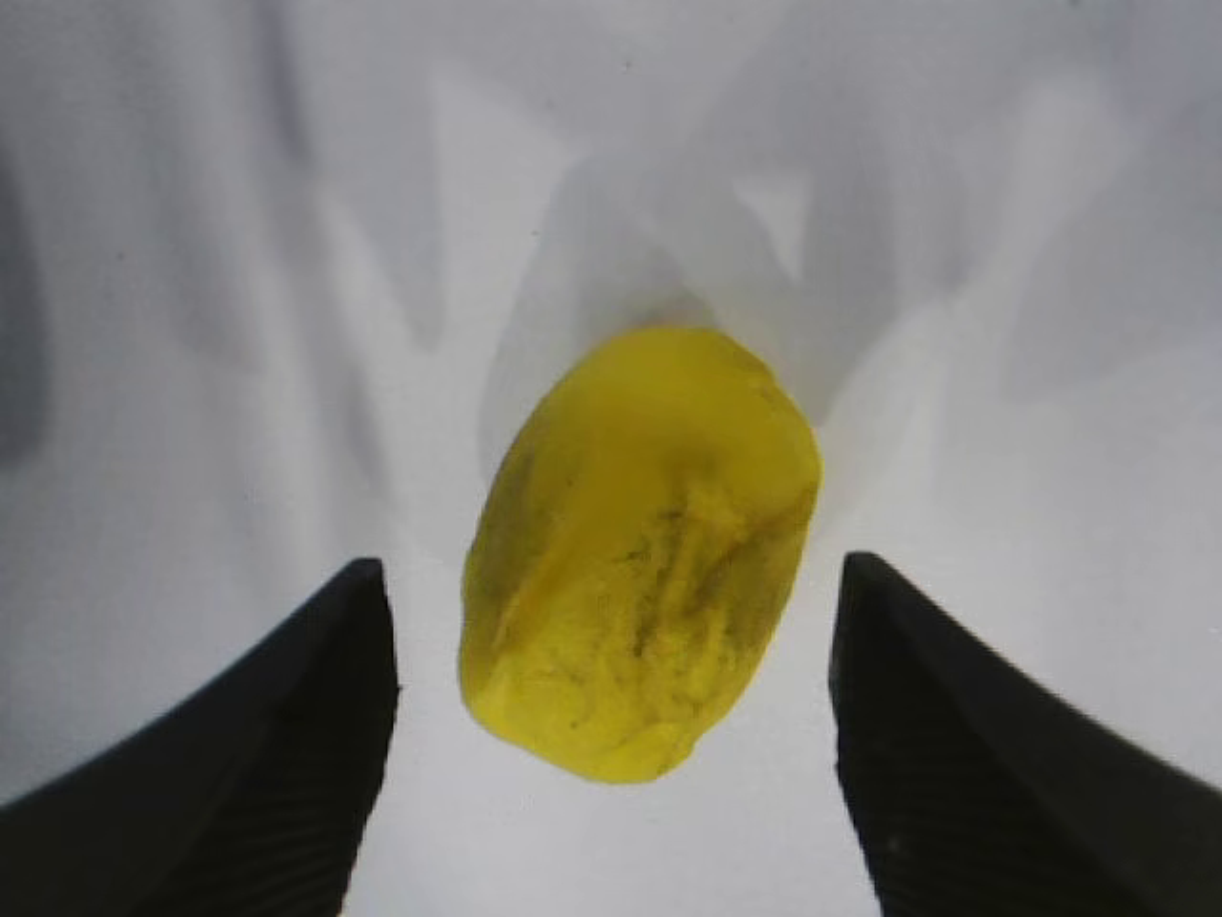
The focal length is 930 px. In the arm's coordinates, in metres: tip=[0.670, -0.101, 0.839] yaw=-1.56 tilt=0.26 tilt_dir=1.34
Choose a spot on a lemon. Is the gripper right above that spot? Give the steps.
Lemon: pixel (638, 554)
Where the gripper would land: (615, 598)
Gap right in the picture ≈ 0.002 m
Gap up in the picture ≈ 0.006 m
Picture right, in the arm's axes = (cos(yaw), sin(yaw)) = (cos(-1.56), sin(-1.56)) = (0.011, -1.000)
Picture up, in the arm's axes = (-sin(yaw), cos(yaw)) = (1.000, 0.011)
Move = gap right · picture right + gap up · picture up = 0.002 · (0.011, -1.000) + 0.006 · (1.000, 0.011) = (0.006, -0.002) m
Goal = tip + move = (0.670, -0.101) + (0.006, -0.002) = (0.676, -0.103) m
Distance to move = √(0.006² + (-0.002)²) = 0.006 m
Lined up (within 0.02 m)? 0.006 < 0.02, so yes
